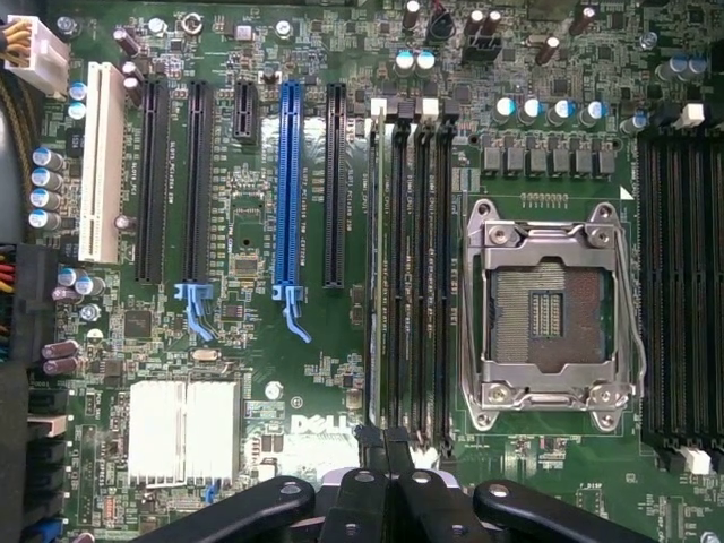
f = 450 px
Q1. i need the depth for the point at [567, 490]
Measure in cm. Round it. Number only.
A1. 20

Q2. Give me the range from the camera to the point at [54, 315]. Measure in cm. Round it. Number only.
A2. 19

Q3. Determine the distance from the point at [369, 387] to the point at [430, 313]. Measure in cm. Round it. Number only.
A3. 4

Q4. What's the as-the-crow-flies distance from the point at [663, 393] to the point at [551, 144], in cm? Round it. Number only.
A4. 12

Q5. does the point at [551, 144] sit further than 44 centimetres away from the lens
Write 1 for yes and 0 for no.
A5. 0

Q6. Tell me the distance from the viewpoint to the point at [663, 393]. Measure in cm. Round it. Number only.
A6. 20

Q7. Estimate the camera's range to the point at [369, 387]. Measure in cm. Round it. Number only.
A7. 20

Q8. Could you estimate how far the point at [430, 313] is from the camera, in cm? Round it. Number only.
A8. 20

